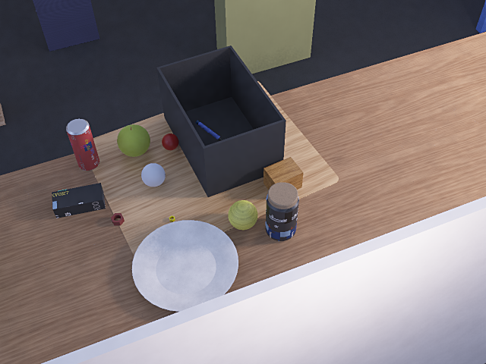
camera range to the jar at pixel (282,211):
123 centimetres.
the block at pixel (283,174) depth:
137 centimetres.
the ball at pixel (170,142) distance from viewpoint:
147 centimetres.
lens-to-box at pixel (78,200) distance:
136 centimetres.
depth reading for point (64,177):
145 centimetres.
